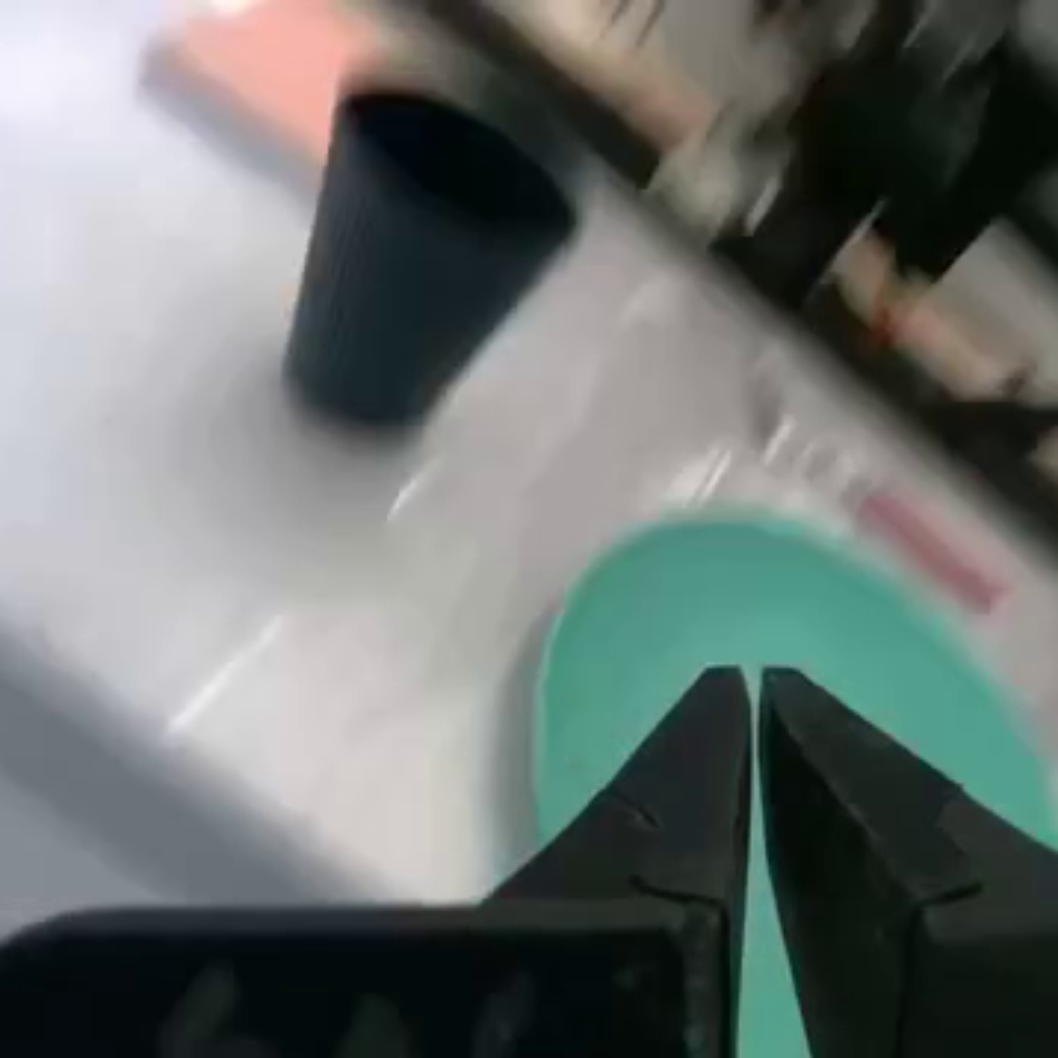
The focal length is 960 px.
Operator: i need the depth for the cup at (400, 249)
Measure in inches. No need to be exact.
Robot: 11 inches
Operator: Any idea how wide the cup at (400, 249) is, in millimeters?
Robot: 70 millimeters
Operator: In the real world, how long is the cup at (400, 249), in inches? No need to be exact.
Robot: 4 inches
